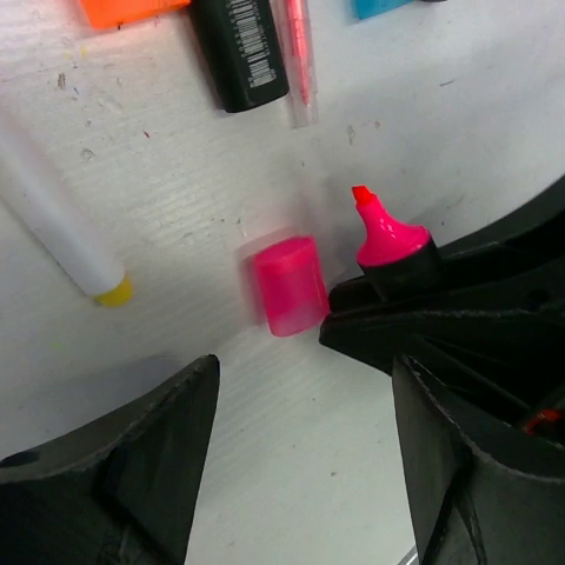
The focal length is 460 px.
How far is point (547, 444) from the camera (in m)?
0.080
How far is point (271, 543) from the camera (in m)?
0.214
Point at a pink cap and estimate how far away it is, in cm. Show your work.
Position in the image: (288, 270)
Endpoints: (281, 241), (303, 330)
Apparent size = √((303 - 281)² + (330 - 241)²) = 92 px
Actual size ≈ 3.4 cm
Distance = focal length · actual size / apparent size = 460 · 3.4 / 92 = 17.0 cm
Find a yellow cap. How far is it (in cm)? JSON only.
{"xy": [113, 299], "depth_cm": 13.3}
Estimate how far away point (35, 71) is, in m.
0.114
